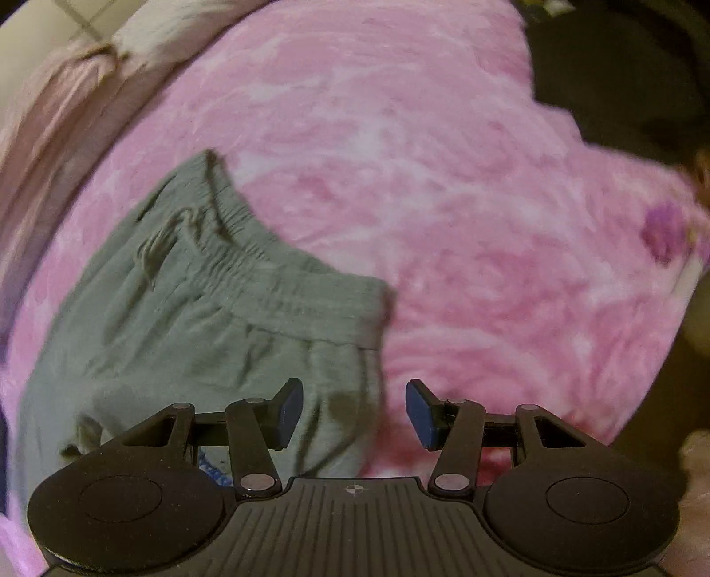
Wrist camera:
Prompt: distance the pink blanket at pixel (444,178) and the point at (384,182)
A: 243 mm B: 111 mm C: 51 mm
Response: C

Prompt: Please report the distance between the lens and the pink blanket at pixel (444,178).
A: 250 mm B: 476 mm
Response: A

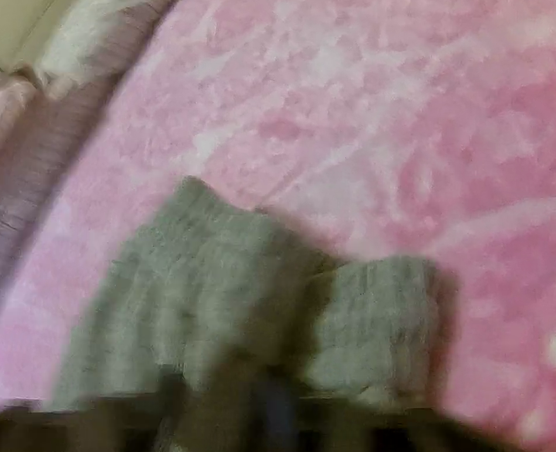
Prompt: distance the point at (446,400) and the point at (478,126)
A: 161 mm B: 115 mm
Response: B

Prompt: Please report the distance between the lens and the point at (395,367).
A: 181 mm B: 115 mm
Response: B

